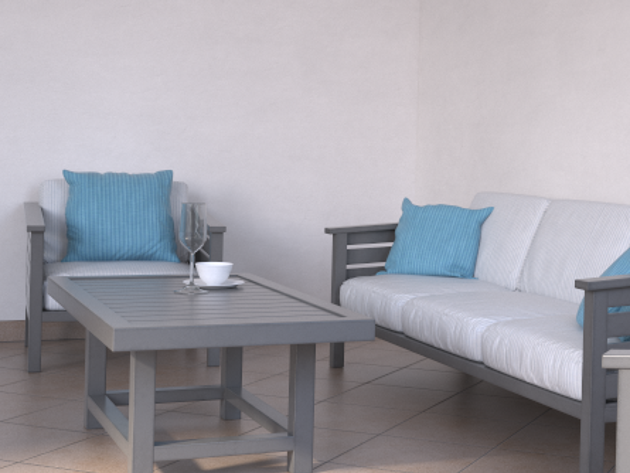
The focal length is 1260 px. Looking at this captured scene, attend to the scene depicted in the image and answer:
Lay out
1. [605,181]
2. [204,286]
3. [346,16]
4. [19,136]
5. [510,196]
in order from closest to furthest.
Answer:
[204,286], [605,181], [510,196], [19,136], [346,16]

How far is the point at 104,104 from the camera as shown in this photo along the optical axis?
19.9ft

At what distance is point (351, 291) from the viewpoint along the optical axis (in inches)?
205

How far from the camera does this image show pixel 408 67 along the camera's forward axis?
6.55m

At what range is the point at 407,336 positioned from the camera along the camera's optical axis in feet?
15.4

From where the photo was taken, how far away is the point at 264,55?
6.29 m

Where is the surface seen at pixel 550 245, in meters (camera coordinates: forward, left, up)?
(4.70, -0.89, -0.04)

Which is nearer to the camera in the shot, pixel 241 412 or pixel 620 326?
pixel 620 326

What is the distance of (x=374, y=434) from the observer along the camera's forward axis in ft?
13.8

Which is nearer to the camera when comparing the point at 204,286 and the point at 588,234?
the point at 204,286

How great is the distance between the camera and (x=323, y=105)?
6414mm

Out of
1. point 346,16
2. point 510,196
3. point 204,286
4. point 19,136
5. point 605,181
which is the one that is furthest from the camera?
point 346,16

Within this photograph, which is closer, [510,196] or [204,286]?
[204,286]

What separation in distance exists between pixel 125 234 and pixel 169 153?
0.70 meters

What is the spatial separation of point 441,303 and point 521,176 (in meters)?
1.24

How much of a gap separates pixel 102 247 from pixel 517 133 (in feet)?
6.18

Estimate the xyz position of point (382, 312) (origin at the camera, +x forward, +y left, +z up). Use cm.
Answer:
(486, -26, -29)

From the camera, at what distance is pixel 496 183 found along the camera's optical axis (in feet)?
18.8

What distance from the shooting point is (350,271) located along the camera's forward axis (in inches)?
214

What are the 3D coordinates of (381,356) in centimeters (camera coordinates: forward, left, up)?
(573, -30, -54)

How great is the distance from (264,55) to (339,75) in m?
0.41

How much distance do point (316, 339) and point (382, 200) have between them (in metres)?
3.18

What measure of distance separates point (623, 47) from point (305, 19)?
209 cm
